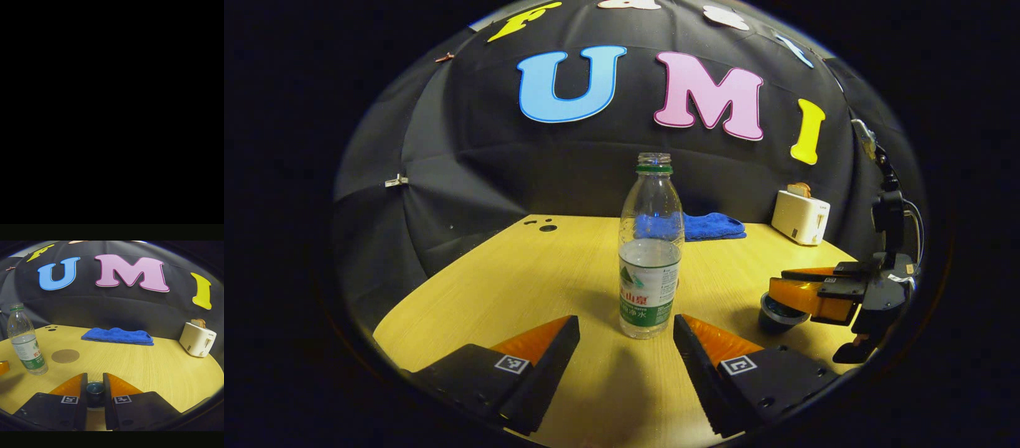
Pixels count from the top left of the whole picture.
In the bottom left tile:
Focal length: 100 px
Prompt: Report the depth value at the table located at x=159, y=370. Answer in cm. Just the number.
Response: 27.5

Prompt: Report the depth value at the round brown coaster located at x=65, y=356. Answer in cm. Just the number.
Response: 31.4

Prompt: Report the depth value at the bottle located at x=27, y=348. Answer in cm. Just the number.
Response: 15.0

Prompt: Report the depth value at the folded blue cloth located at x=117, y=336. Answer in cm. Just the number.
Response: 48.8

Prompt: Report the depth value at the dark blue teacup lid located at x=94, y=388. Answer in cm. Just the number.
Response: 10.0

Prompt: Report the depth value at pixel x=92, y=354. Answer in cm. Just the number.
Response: 34.3

